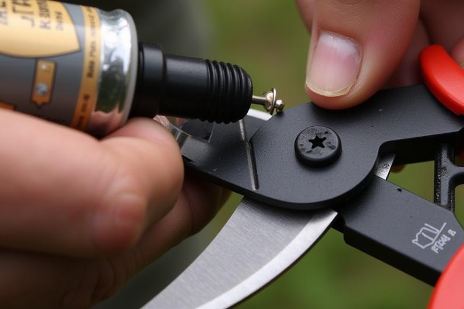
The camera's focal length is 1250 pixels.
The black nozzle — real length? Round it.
That's around 1 inch.
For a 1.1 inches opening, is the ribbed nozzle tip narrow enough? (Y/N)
Y
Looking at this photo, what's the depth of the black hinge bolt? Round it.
The black hinge bolt sits about 12 inches away.
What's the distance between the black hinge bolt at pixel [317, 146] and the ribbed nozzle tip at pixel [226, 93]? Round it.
Estimated: 1 inch.
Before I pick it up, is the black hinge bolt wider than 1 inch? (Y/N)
N
